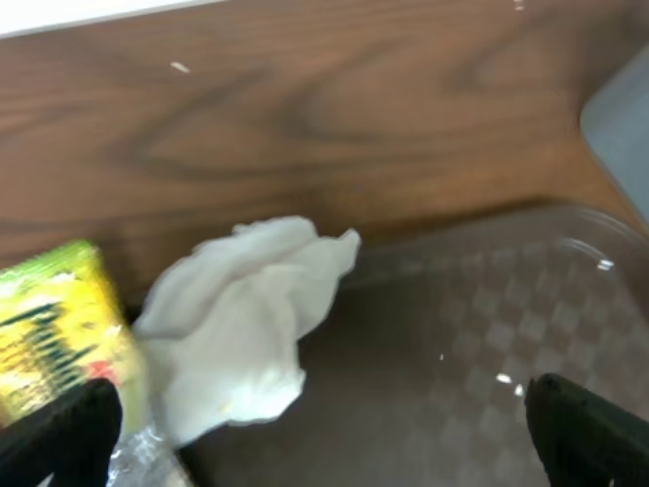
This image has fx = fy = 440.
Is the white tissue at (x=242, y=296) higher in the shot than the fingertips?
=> yes
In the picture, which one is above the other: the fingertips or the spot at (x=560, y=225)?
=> the spot at (x=560, y=225)
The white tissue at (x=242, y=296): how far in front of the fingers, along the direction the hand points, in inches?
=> 3.3 inches
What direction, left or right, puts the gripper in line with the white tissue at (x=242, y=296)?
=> left
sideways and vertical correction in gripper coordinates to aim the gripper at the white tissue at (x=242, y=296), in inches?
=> left 1.3 inches and down 1.1 inches
